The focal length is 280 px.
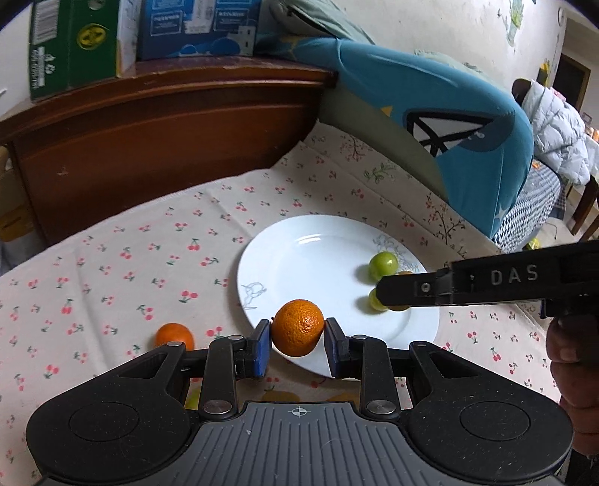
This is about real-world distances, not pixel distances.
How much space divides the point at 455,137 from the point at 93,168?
0.437 metres

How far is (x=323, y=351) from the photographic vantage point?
0.216m

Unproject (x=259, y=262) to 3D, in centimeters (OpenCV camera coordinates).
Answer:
(-4.0, 0.4, 27.2)

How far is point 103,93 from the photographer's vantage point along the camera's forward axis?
208mm

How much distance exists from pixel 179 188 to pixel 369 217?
27.4 cm

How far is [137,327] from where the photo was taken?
207 mm

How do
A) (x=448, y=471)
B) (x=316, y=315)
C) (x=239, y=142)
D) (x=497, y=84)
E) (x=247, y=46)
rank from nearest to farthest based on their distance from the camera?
(x=448, y=471), (x=316, y=315), (x=239, y=142), (x=247, y=46), (x=497, y=84)

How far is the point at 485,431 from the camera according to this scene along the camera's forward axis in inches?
1.71

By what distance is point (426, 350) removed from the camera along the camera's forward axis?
3.47 inches

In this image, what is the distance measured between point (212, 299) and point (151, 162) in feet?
0.706

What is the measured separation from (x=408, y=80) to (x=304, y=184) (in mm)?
214

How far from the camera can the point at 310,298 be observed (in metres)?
0.262

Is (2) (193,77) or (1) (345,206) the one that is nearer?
(2) (193,77)

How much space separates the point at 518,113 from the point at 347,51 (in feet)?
0.855

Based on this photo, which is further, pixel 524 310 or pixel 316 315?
pixel 524 310

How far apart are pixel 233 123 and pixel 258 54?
0.288 meters

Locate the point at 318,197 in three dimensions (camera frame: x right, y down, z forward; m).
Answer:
(0.026, -0.088, 0.395)

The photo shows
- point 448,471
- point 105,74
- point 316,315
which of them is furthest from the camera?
point 105,74

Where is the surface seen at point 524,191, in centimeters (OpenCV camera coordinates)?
(61.4, -18.4, 56.7)

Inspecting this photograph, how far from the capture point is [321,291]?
0.270m

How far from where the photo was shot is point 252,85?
0.310 meters

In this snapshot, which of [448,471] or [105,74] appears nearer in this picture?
[448,471]

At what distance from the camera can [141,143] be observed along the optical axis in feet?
0.956
